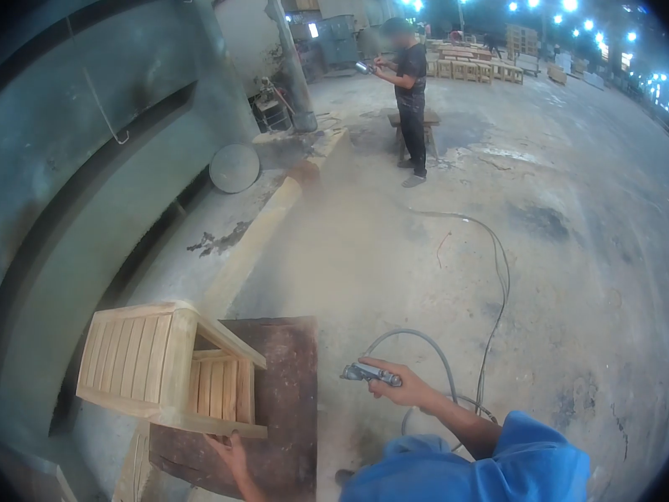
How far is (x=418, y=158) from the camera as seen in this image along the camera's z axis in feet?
7.076

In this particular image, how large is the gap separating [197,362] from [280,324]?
1.179ft

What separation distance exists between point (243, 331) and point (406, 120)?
2.032 m

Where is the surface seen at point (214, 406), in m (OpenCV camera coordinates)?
(-0.388, 0.505, 0.653)

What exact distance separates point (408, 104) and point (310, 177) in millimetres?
1033

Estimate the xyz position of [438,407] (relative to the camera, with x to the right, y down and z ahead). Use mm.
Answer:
(180, 270, 358)

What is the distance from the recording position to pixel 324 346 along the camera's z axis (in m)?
1.518

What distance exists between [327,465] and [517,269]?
178.0cm

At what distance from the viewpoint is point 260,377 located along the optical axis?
0.826 m

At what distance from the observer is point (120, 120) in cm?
127.9

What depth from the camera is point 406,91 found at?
1.736 m

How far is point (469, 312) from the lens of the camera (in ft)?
4.732

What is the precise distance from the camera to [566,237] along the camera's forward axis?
153.4 centimetres

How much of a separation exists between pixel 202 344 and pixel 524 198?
9.314 ft

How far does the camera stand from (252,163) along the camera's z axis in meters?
2.827

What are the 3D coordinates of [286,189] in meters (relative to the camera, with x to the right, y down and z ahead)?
(-0.354, -0.456, 1.847)

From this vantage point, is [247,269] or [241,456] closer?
[241,456]

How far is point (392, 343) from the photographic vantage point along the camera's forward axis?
1455 millimetres

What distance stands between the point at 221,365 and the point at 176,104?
2546 mm
